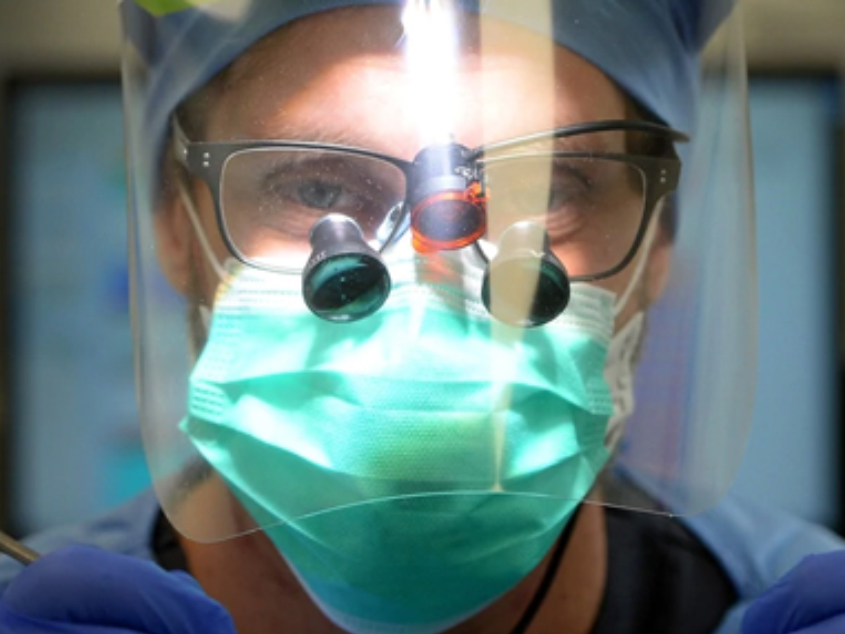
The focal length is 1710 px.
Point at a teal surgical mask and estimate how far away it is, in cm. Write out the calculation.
Location: (402, 437)
Opposite edges: (189, 415), (606, 459)
Size in the image = sqrt((606 - 189)**2 + (459 - 415)**2) = 419 px
Actual size ~ 12.6 cm
Distance from the camera = focal length * actual size / size in the image = 1710 * 12.6 / 419 = 51.4 cm
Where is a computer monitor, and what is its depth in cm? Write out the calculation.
Location: (94, 307)
Opposite edges: (7, 307), (832, 293)
Size in the image = sqrt((832 - 7)**2 + (307 - 293)**2) = 825 px
Actual size ~ 45.1 cm
Distance from the camera = focal length * actual size / size in the image = 1710 * 45.1 / 825 = 93.5 cm
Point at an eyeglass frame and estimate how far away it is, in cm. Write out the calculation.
Location: (477, 156)
Opposite edges: (185, 169), (681, 169)
Size in the image = 681 - 185 = 496 px
Actual size ~ 15.9 cm
Distance from the camera = focal length * actual size / size in the image = 1710 * 15.9 / 496 = 54.8 cm
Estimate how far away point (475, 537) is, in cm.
51.1
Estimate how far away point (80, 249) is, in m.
0.937
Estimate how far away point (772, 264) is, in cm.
92.5
